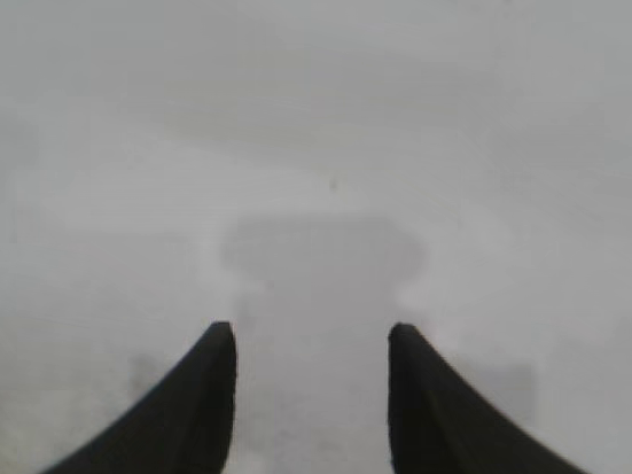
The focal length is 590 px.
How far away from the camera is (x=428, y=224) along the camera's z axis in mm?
277

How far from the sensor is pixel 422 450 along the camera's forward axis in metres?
0.10

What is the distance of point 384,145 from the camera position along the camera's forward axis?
28.3 cm

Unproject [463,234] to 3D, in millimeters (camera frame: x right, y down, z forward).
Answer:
(69, -1, 276)

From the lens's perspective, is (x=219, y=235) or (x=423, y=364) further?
(x=219, y=235)

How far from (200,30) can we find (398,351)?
234 mm

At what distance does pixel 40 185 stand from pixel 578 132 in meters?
0.26

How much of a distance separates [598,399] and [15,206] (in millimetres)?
282

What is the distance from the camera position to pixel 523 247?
275mm

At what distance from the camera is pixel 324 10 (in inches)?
11.55

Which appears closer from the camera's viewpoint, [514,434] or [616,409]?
[514,434]

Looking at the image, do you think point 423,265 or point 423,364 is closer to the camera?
point 423,364

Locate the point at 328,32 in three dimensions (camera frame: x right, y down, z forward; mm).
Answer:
(6, -102, 292)

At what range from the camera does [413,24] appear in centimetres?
29.2

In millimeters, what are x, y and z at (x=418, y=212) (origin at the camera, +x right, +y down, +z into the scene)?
(48, -11, 278)

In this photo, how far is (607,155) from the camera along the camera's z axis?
28.0cm

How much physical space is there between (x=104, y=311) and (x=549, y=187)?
8.49 inches

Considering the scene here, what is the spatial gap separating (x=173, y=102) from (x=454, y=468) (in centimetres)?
24.8

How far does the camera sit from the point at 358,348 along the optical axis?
269 millimetres

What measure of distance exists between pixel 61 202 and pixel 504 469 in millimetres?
259

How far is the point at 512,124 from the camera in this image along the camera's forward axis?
0.28m
